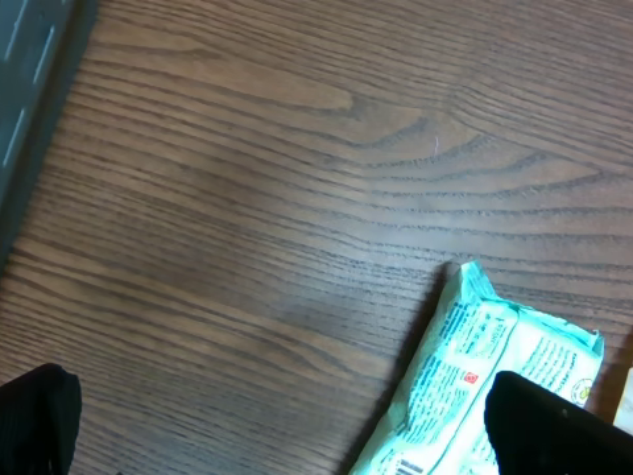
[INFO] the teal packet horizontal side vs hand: Right
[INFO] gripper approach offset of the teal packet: 0.076 m
